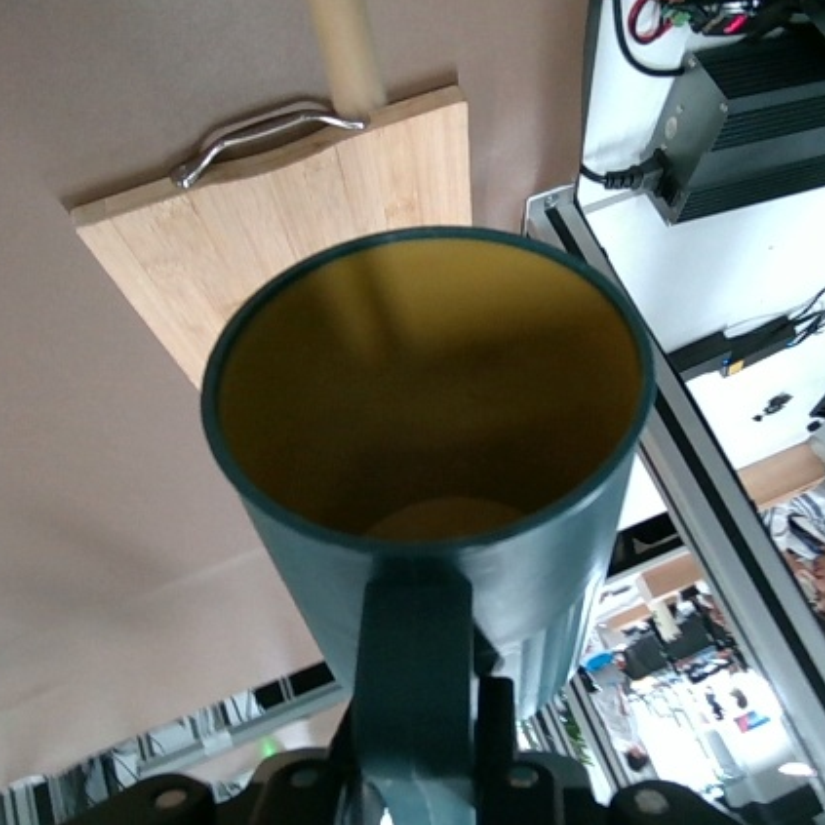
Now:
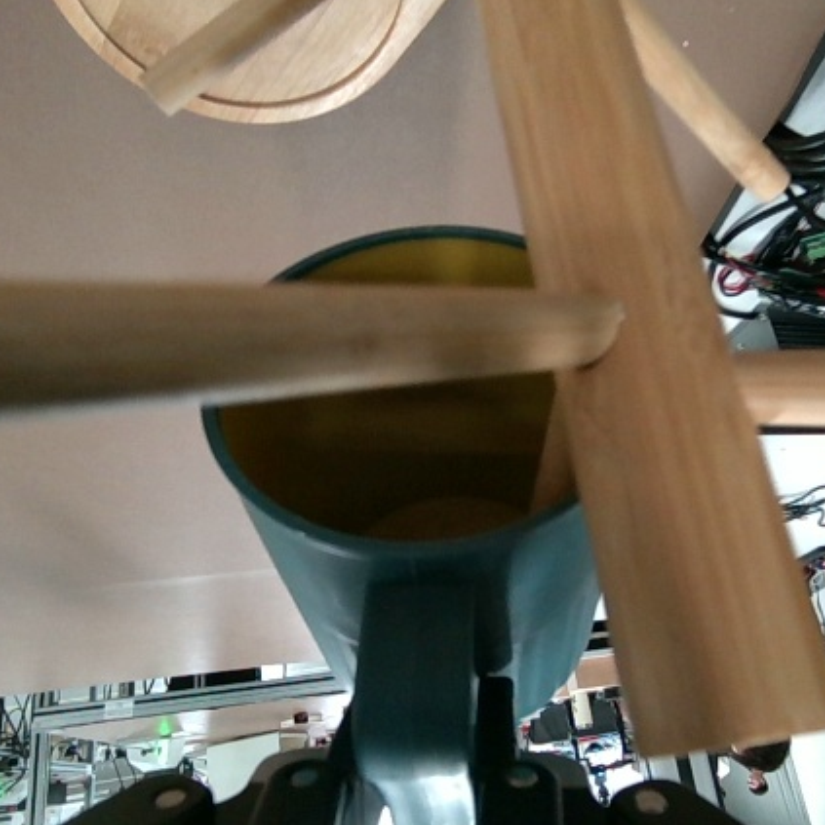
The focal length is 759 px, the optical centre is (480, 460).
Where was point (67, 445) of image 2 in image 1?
[28, 426]
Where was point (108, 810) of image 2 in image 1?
on the gripper
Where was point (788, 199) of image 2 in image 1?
out of view
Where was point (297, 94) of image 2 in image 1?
out of view
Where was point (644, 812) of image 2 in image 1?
on the gripper
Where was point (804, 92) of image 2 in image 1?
out of view
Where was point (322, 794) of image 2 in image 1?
on the gripper
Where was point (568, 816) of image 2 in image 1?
on the gripper
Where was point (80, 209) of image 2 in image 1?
out of view
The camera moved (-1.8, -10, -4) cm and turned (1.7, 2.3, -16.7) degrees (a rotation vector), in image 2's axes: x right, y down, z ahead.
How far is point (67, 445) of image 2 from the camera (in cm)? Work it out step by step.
Same point in image 1: (28, 426)
Lens distortion: small
Corrected for the turn = (28, 426) rotated by (-1.7, -2.3, 16.7) degrees = (14, 312)
Parallax in y = 312 - 445 = -133 px
Pixels from centre = 312 - 460 = -148 px
Depth = (focal length * move down - pixels from centre * move ahead) / parallax = (759 * (-10) - (-148) * (-4)) / (-133) = (-7590 - 592) / (-133) = -8182 / (-133) = 61.5 cm
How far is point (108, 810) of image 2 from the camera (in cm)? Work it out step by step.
Same point in image 1: it moves with the camera, so can't triangulate
Depth ≈ 10.9 cm
